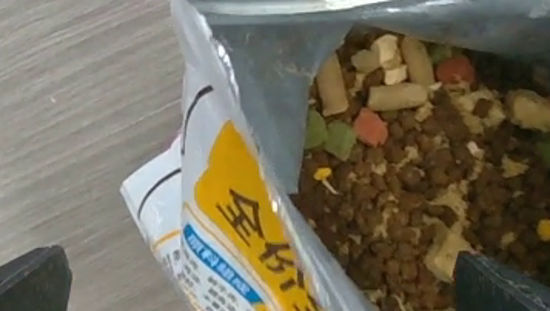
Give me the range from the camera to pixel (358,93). About 288 millimeters
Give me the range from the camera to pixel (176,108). About 418 millimeters
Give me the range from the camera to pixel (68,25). About 421 millimeters
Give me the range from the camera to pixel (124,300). About 398 millimeters
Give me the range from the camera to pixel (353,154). About 285 millimeters
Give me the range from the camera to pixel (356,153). About 286 millimeters
